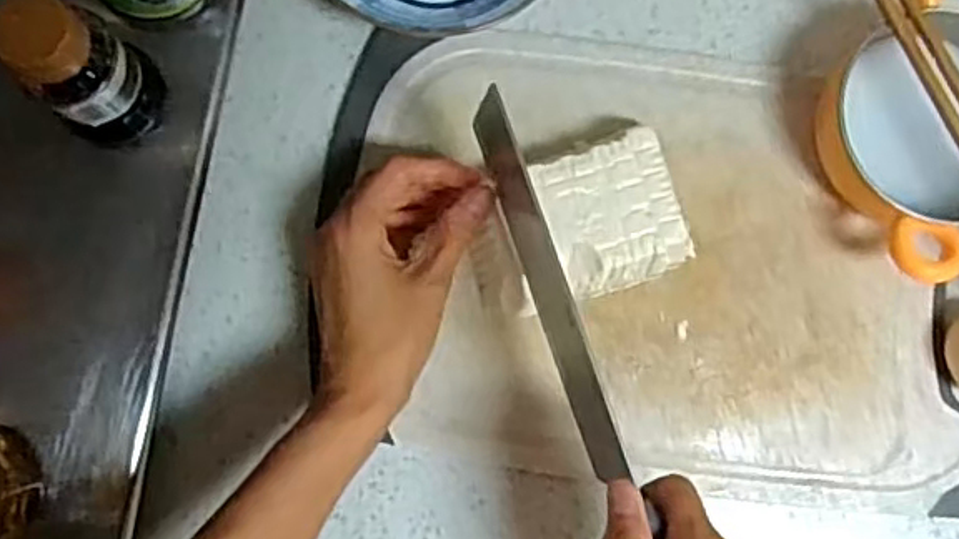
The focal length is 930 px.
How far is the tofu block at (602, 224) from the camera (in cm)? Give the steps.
Edge pixels: (585, 146), (637, 286)
True span: about 7.8 cm
Span in pixels = sqrt((637 - 585)^2 + (286 - 146)^2) = 149 px
Distance from the camera = focal length * true span / span in pixels = 930 * 7.8 / 149 = 48.7 cm
